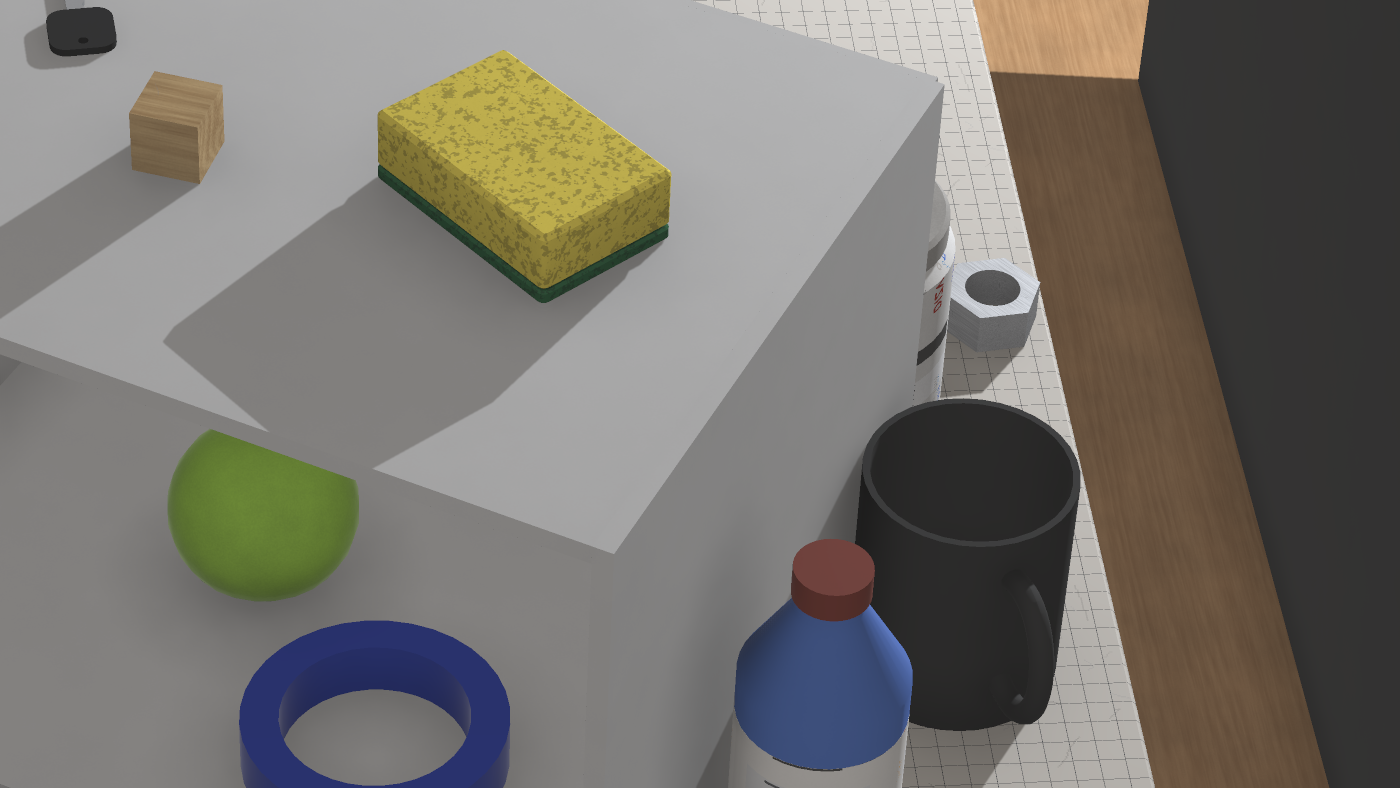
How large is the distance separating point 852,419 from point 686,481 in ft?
0.638

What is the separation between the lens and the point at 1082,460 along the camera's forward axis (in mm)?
2915

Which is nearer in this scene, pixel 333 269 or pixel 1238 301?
pixel 333 269

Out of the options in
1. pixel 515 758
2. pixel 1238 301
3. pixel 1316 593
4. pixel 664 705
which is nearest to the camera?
pixel 664 705

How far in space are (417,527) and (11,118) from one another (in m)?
0.286

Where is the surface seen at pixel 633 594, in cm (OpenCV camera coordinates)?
(-2.3, 7.0, 155.3)

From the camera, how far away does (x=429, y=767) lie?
176.9 centimetres

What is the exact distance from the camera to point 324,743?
1.777 metres

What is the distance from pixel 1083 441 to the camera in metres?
2.929

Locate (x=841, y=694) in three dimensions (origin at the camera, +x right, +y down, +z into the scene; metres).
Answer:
(0.052, 0.110, 1.628)

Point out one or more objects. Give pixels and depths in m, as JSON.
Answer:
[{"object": "key", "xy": [81, 30], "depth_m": 1.720}, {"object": "sponge", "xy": [524, 175], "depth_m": 1.619}]

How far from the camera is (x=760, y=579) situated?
1701 mm

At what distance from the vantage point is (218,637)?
181.9 cm

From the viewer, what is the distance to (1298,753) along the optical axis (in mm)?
2724

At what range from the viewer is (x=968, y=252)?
6.682 feet

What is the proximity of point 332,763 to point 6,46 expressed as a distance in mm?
311

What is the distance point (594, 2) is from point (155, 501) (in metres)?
0.302

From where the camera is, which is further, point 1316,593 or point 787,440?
point 1316,593
